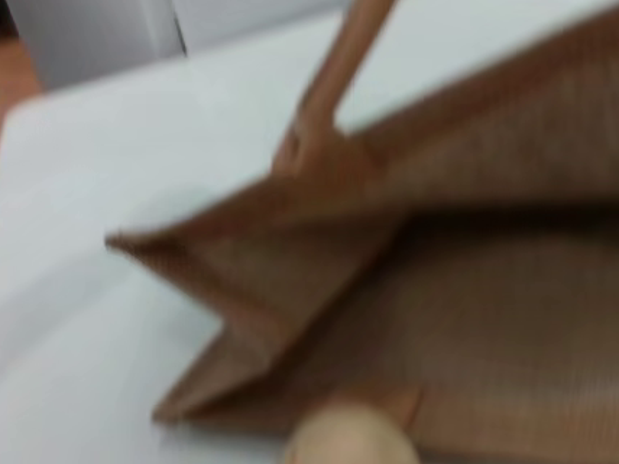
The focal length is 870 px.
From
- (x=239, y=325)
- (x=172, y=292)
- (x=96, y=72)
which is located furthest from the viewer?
(x=96, y=72)

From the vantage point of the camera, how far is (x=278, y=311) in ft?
1.22

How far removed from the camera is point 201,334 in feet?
1.50

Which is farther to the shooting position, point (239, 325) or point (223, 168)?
point (223, 168)

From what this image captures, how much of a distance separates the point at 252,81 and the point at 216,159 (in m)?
0.14

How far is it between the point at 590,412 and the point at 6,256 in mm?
393

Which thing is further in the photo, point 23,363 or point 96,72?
point 96,72

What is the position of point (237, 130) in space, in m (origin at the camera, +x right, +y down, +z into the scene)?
(-0.055, -0.078, 0.673)

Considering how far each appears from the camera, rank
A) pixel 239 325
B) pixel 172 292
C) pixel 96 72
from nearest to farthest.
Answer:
pixel 239 325 < pixel 172 292 < pixel 96 72

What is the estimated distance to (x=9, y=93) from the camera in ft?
9.64

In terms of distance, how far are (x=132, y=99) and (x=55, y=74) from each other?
28.1cm

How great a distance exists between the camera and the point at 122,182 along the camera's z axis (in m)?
0.64

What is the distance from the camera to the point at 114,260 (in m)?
0.54

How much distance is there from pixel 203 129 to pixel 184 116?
0.04 m

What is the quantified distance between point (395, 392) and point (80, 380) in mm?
171

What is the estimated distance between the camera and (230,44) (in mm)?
846

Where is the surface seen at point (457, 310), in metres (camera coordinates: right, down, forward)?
(0.068, 0.036, 0.403)

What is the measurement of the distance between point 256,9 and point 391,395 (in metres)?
0.56

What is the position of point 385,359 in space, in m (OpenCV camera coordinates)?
(0.034, 0.056, 0.386)

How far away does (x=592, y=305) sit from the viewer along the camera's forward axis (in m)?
0.39

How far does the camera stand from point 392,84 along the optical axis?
691mm

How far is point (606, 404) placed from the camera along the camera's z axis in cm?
34.0
